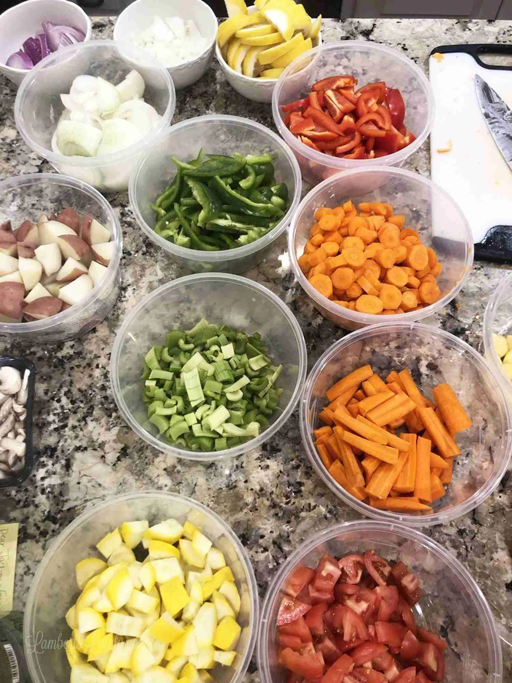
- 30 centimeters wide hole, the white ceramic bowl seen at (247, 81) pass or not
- yes
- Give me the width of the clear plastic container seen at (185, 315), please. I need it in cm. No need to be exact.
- 18 centimeters
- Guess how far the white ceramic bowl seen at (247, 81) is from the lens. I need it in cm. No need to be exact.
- 73 centimeters
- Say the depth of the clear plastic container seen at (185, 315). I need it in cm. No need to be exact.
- 68 centimeters
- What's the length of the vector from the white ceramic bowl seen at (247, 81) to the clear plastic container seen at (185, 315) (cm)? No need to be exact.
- 26 centimeters
